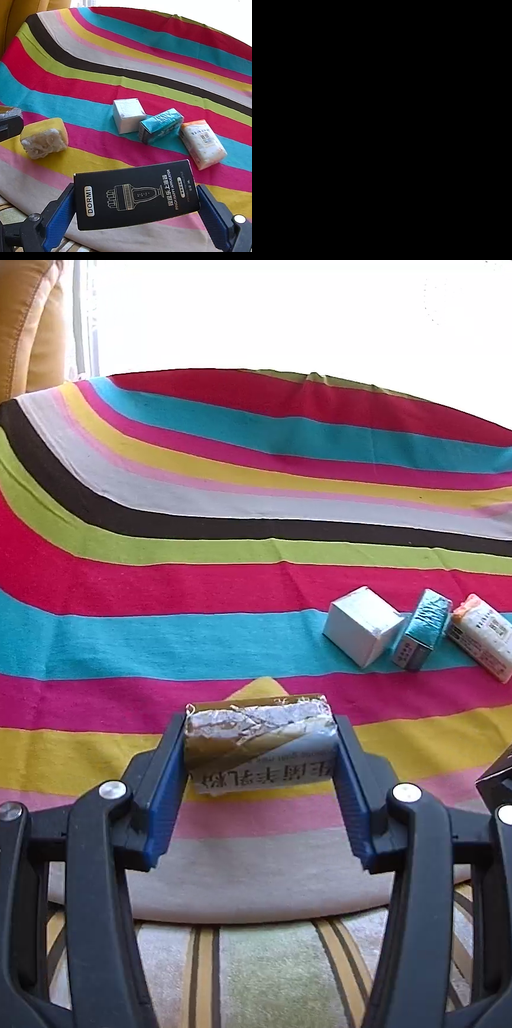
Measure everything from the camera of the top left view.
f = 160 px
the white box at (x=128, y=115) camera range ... 23 cm
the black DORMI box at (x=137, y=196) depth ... 9 cm
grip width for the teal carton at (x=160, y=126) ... 3 cm
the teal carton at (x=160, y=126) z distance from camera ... 22 cm
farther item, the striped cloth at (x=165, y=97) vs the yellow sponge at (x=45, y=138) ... the striped cloth
